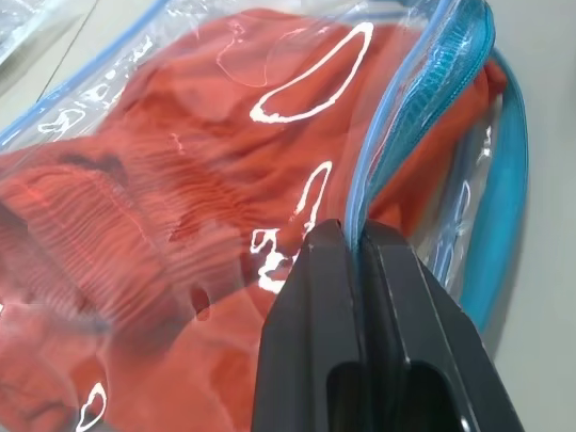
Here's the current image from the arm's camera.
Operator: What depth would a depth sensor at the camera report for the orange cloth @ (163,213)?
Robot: 5.5 in
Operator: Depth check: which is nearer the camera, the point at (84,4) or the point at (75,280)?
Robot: The point at (75,280)
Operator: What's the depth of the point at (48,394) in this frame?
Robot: 5.3 in
